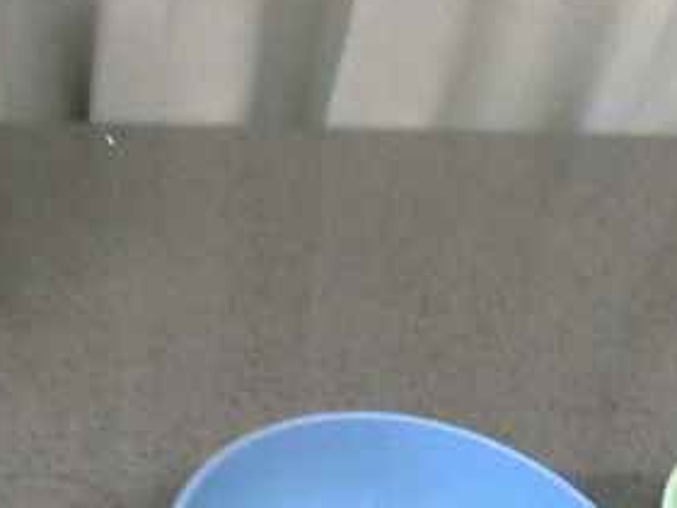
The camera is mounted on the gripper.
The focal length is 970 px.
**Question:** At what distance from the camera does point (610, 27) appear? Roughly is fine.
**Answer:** The depth is 67 cm.

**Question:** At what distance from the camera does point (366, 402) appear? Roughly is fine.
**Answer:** The depth is 41 cm.

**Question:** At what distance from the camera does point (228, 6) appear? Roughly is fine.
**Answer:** The depth is 59 cm.

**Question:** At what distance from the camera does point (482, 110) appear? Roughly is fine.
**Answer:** The depth is 68 cm.

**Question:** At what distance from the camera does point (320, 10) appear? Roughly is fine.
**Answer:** The depth is 63 cm.

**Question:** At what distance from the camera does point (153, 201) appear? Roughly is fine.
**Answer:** The depth is 54 cm.

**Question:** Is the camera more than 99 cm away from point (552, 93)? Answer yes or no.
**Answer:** No.

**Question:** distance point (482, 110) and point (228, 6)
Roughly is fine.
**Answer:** My estimate is 19 cm.

